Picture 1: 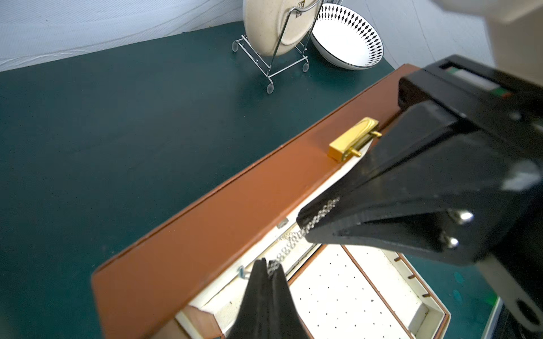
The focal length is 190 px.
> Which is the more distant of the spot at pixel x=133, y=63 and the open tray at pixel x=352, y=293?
the spot at pixel x=133, y=63
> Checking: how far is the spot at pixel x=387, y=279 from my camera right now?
25.0 cm
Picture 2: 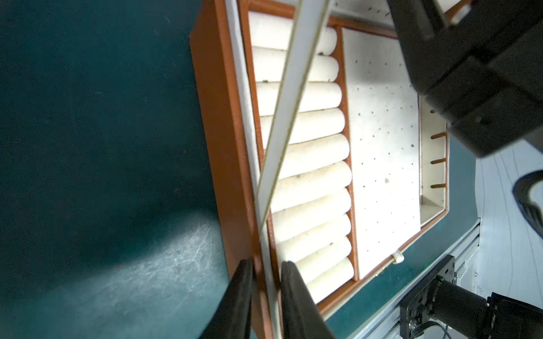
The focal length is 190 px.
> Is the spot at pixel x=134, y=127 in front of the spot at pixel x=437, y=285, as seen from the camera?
yes
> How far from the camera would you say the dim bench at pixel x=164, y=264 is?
12.1 cm
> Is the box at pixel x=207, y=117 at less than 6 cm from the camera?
no
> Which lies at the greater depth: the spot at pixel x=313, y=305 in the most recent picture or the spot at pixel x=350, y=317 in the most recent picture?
the spot at pixel x=350, y=317 in the most recent picture
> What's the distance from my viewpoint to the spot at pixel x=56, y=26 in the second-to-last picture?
27.9 cm
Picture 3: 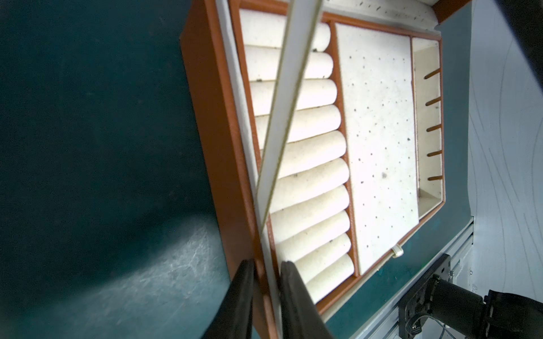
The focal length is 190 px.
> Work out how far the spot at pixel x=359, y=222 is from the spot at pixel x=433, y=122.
14.7 cm
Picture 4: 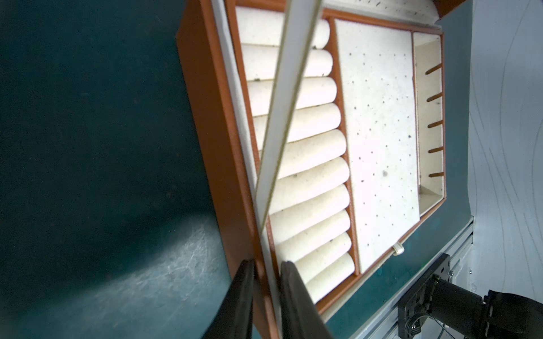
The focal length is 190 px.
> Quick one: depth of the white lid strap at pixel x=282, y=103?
6.1 cm
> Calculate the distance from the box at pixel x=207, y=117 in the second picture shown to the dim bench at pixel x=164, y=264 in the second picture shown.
9.1 cm
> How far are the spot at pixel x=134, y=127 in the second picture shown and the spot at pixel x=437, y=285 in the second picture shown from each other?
50.0 cm
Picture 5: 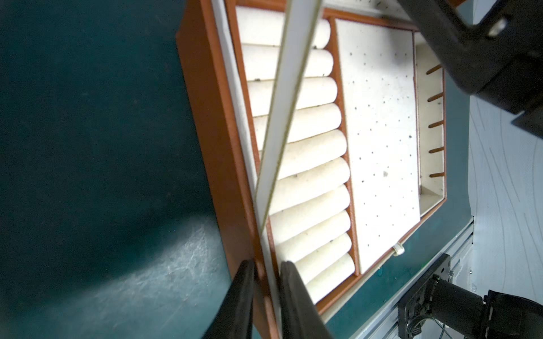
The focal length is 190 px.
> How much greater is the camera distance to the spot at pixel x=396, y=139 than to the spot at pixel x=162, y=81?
4.3 cm
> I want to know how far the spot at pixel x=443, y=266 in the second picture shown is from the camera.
36.5 cm
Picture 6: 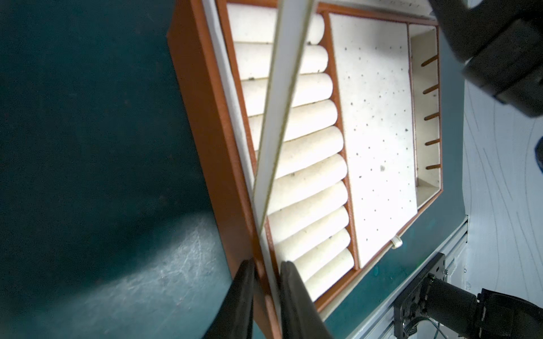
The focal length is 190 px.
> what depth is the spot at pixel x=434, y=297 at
32.7 cm
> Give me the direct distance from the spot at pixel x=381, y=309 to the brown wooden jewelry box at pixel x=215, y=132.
34.1 cm
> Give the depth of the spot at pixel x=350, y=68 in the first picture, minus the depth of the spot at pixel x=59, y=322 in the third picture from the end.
34.3 cm
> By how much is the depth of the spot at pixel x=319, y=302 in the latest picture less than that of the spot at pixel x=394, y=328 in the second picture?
17.9 cm
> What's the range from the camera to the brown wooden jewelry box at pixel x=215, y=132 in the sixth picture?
8.1 cm
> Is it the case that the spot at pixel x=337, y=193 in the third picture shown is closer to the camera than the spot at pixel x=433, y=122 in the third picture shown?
yes
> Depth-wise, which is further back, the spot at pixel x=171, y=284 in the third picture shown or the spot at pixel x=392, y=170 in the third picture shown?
the spot at pixel x=392, y=170 in the third picture shown
